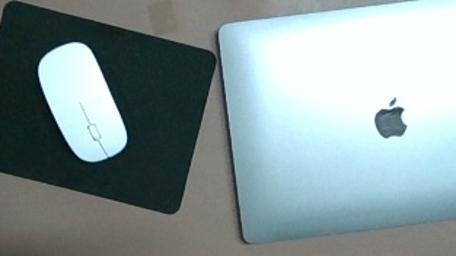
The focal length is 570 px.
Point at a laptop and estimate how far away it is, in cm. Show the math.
Pixel: (391, 114)
Edges: (377, 6), (403, 224)
Span in the image = √((403 − 377)² + (224 − 6)²) = 220 px
Actual span ≈ 20.9 cm
Distance = focal length × actual span ÷ span in the image = 570 × 20.9 ÷ 220 = 54.1 cm
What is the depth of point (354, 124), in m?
0.54
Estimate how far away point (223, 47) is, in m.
0.53
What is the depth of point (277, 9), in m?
0.53
